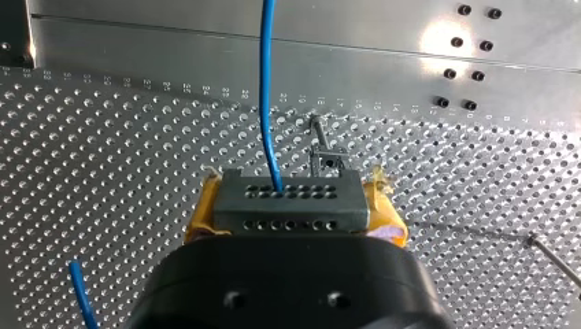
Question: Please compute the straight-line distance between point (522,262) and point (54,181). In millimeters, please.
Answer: 562 millimeters

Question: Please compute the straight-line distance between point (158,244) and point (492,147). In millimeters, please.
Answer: 398 millimeters

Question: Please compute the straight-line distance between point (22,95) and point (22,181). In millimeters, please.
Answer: 98 millimeters

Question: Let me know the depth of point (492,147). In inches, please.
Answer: 17.9 inches

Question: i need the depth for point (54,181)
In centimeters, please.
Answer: 45.5 centimeters

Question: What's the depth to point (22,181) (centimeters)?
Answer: 45.5 centimeters

